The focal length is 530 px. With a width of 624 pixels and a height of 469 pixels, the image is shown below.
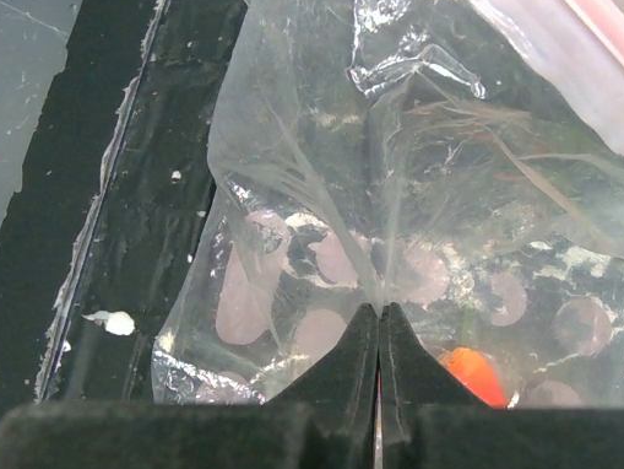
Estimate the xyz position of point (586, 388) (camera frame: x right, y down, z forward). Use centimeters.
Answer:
(13.8, 7.7, 24.9)

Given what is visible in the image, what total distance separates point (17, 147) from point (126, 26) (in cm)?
10.2

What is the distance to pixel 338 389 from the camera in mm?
85

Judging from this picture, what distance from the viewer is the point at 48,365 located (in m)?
0.310

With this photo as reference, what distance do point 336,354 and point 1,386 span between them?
0.907 feet

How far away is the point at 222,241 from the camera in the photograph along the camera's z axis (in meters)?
0.313

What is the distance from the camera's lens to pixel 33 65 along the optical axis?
36.9 cm

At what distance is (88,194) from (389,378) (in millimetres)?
287

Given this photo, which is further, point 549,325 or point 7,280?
point 7,280

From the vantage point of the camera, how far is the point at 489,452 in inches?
1.20

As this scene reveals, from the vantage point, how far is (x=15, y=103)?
0.362 m

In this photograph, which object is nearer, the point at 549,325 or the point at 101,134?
the point at 549,325

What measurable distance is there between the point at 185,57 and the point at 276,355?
197 mm

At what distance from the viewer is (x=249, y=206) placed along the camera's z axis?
30.8 centimetres

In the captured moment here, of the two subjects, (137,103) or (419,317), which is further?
(137,103)

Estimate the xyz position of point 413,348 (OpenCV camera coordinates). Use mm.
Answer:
(21, 23, 105)

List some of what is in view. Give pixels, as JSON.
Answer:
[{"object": "clear zip-top bag", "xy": [478, 192]}]

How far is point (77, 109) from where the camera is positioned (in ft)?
1.157
